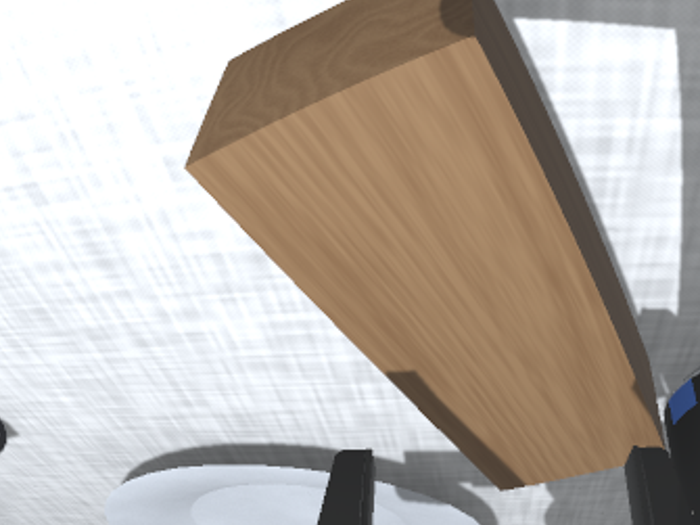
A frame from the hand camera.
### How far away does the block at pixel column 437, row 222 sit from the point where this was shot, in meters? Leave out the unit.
0.119

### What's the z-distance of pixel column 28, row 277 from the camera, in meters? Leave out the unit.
0.193

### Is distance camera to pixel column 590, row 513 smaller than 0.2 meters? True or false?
False

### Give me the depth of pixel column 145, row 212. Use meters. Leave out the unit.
0.170

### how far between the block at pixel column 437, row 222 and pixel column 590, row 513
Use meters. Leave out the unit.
0.233

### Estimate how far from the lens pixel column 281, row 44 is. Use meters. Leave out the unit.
0.126

